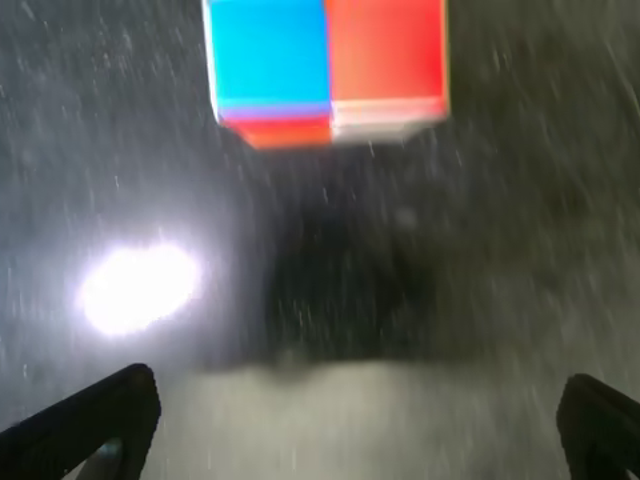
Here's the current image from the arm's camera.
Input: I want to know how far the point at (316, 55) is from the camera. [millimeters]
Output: About 90 mm.
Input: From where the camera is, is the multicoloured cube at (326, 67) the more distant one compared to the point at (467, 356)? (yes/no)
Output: No.
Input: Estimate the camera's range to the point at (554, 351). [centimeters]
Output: About 14.5 cm.
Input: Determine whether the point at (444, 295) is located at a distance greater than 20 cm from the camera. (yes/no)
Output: No.
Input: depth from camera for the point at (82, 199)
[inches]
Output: About 5.6 in.
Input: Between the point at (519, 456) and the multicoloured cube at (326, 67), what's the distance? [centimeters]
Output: About 14.4 cm.
